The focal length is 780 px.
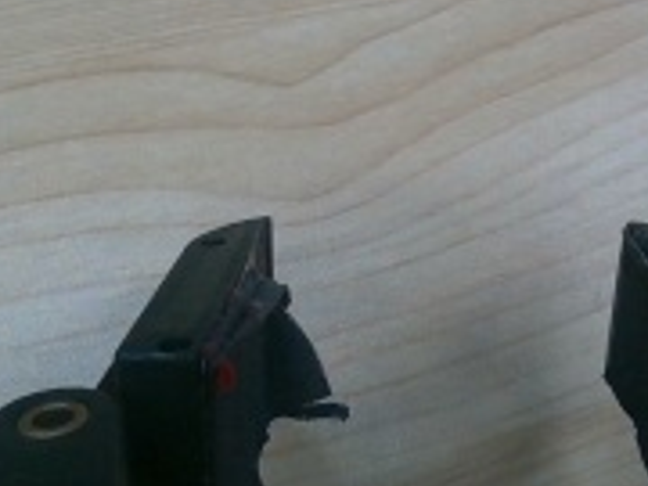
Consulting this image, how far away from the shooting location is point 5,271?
131 mm

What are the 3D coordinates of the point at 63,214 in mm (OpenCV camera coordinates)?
(-44, -5, 136)

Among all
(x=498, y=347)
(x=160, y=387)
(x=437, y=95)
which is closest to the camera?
(x=160, y=387)

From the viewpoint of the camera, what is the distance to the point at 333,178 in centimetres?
13.9

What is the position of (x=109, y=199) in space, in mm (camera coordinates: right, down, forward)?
(-37, -7, 138)

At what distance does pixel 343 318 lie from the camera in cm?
12.7

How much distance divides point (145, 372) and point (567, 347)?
3.00 inches

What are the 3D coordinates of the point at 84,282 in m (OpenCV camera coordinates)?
(-0.039, 0.007, 0.130)

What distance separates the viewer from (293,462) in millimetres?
116

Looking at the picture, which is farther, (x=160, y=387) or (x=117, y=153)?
(x=117, y=153)

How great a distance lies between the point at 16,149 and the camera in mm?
143

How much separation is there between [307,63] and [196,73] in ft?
0.070

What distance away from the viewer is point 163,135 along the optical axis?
5.66 inches

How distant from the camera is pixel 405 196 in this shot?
0.138 m

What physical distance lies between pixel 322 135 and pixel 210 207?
0.080 ft

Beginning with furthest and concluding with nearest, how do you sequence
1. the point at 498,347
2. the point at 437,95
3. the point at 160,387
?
the point at 437,95 > the point at 498,347 > the point at 160,387

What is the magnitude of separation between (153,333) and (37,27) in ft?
0.333

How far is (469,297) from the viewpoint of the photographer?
0.128 metres

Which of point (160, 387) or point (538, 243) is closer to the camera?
point (160, 387)

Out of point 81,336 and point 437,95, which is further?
point 437,95

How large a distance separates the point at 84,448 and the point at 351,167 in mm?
84

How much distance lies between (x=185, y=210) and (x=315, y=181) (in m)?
0.023

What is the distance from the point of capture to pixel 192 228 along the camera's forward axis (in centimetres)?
13.5
